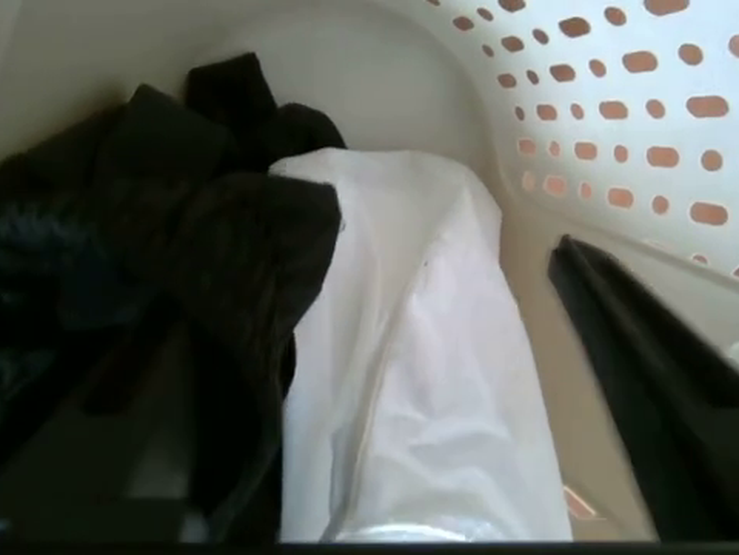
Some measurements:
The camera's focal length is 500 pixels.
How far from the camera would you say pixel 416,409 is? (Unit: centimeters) Approximately 21.6 cm.
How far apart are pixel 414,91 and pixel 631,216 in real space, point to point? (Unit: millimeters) Approximately 213 mm.
